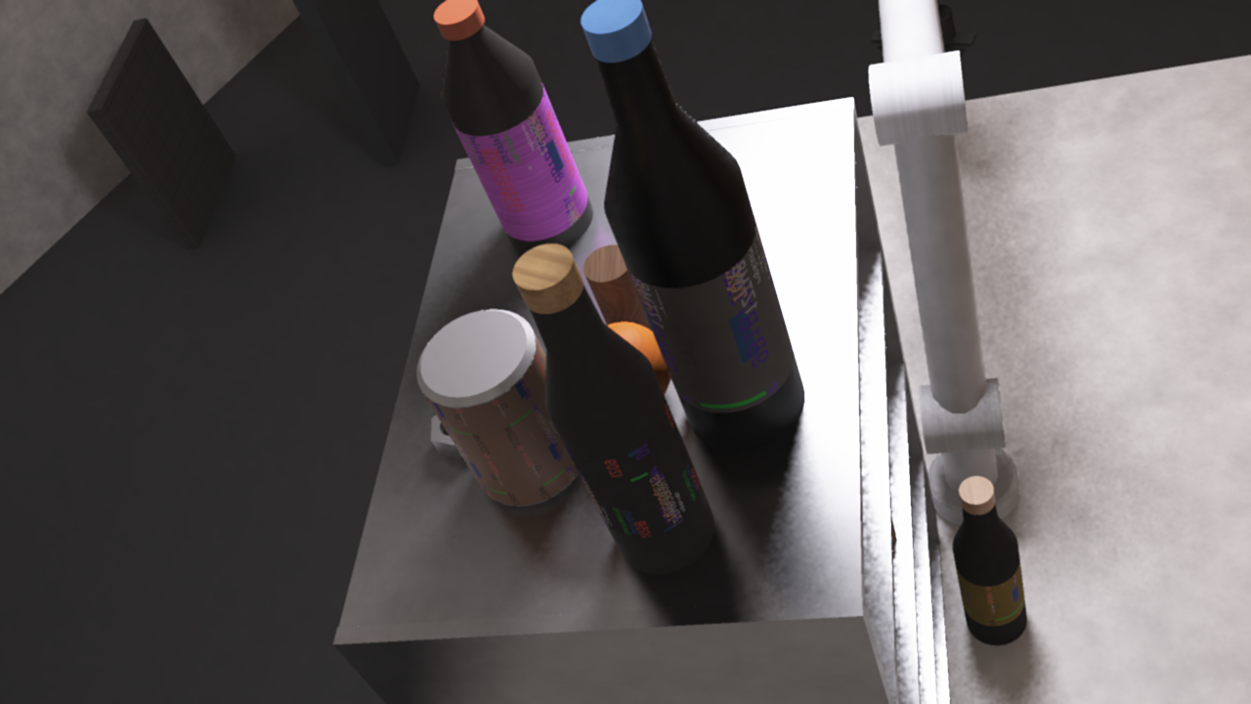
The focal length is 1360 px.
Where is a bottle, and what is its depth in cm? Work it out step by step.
Pixel: (988, 567)
Edge pixels: (956, 566), (1018, 555)
Size in the image = sqrt((1018 - 956)**2 + (566 - 555)**2) = 63 px
Real size ~ 5.7 cm
Depth = focal length * real size / size in the image = 1360 * 5.7 / 63 = 123.0 cm
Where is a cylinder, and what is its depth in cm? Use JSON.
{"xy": [614, 287], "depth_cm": 88.0}
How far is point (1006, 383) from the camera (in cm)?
155.8
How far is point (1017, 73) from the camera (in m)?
2.98
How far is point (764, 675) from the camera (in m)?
0.80
